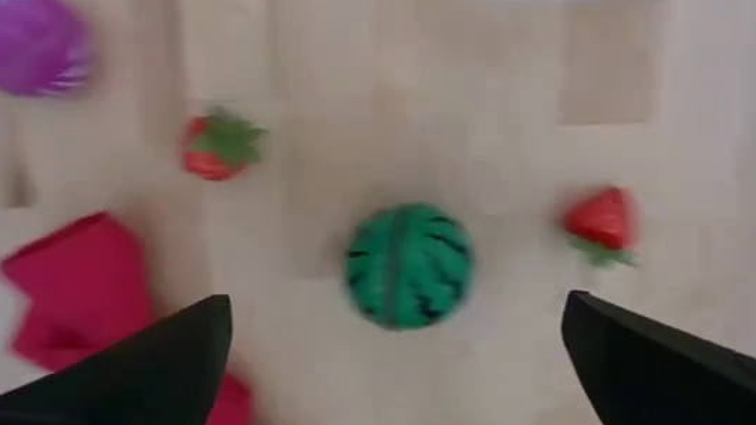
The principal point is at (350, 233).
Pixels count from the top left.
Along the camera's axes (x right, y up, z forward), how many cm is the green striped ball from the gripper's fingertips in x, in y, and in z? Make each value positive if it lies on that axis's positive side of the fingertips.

[1.5, 0.5, 9.2]

